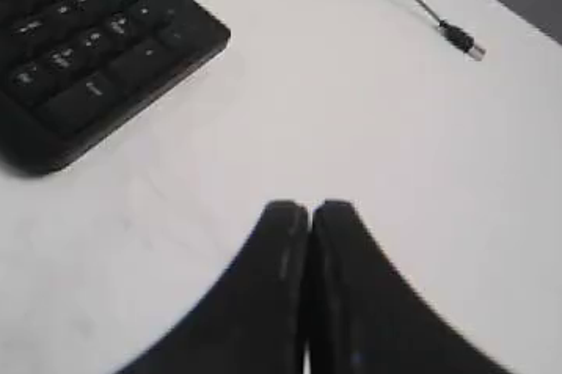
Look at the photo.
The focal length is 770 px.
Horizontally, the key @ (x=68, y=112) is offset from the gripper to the left.
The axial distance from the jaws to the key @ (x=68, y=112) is 0.192 m.
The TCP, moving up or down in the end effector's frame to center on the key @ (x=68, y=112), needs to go 0.049 m down.
